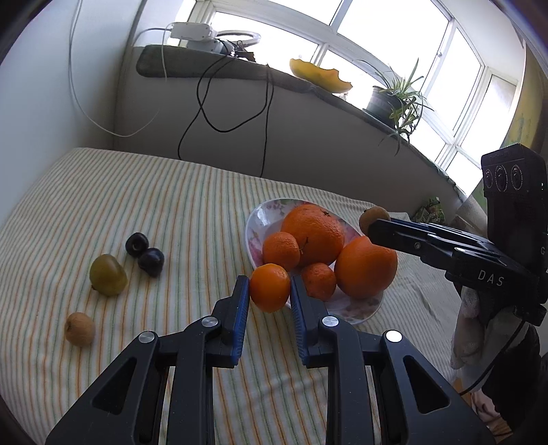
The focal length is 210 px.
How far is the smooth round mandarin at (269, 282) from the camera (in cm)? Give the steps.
Actual size ≈ 2.8 cm
Endpoints: (269, 263), (269, 313)
Apparent size = 313 − 263 = 50 px
Distance = focal length × actual size ÷ apparent size = 210 × 2.8 ÷ 50 = 11.8 cm
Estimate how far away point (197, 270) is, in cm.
18.6
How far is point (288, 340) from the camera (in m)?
0.16
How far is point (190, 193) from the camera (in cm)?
25.6
